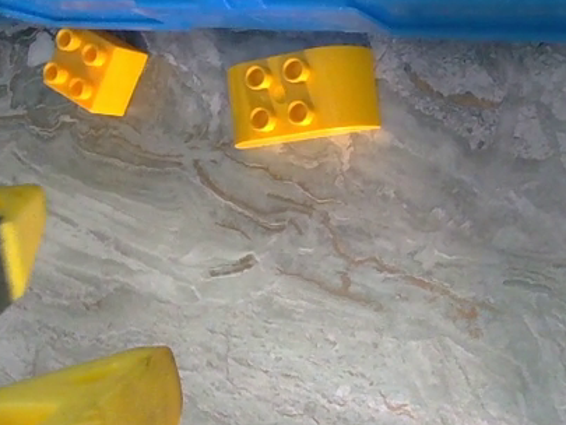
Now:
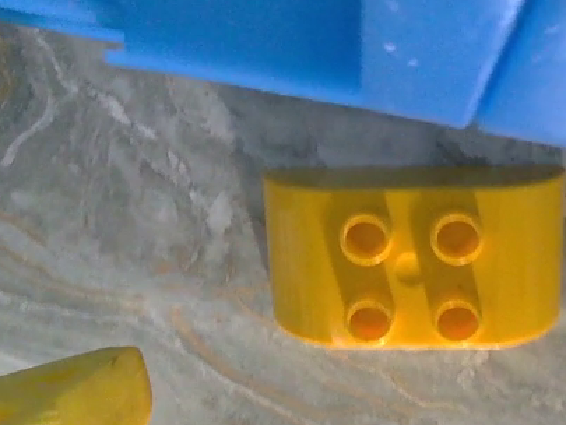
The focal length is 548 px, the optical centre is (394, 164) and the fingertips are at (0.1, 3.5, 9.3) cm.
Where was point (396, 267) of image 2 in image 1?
[274, 94]
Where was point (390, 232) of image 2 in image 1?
[267, 74]
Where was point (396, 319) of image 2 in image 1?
[275, 120]
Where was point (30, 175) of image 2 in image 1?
[136, 99]
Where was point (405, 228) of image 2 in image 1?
[276, 72]
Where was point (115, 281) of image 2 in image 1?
[170, 148]
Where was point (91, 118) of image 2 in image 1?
[161, 65]
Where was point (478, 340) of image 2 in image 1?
[315, 126]
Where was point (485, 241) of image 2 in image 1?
[310, 72]
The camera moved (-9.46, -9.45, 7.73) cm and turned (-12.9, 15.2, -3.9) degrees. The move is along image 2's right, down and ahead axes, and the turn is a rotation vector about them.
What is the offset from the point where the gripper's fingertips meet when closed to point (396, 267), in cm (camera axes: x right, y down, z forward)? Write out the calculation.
Same point in image 1: (274, 94)
Lens distortion: small
Corrected for the turn = (274, 94) rotated by (12.9, -15.2, 3.9) degrees = (105, -68)
Disparity in y = -68 - 267 = -335 px
Pixels from centre = -68 - 164 = -232 px
Depth = (focal length * move down - pixels from centre * move ahead) / disparity = (548 * (-9.45) - (-232) * 7.73) / (-335) = (-5178.6 - (-1793.36)) / (-335) = -3385.24 / (-335) = 10.1 cm
Right of the camera = (x - centre x) * depth / focal length = (396 - 394) * 10.1 / 548 = 0.0 cm
Down from the camera = (y - centre y) * depth / focal length = (267 - 164) * 10.1 / 548 = 1.9 cm
Offset = (right, down, depth) - fingertips = (0.0, 1.9, 10.1) - (0.1, 3.5, 9.3) = (-0.1, -1.6, 0.8) cm
Is that point where the fingertips would close? maybe
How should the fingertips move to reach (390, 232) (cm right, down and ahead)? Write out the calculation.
Same point in image 1: (267, 74)
Lens distortion: small
Corrected for the turn = (267, 74) rotated by (12.9, -15.2, 3.9) degrees = (95, -94)
Disparity in y = -94 - 232 = -326 px
Pixels from centre = -94 - 164 = -258 px
Depth = (focal length * move down - pixels from centre * move ahead) / disparity = (548 * (-9.45) - (-258) * 7.73) / (-326) = (-5178.6 - (-1994.34)) / (-326) = -3184.26 / (-326) = 9.8 cm
Right of the camera = (x - centre x) * depth / focal length = (390 - 394) * 9.8 / 548 = -0.1 cm
Down from the camera = (y - centre y) * depth / focal length = (232 - 164) * 9.8 / 548 = 1.2 cm
Offset = (right, down, depth) - fingertips = (-0.1, 1.2, 9.8) - (0.1, 3.5, 9.3) = (-0.2, -2.3, 0.5) cm
Is that point where the fingertips would close? no
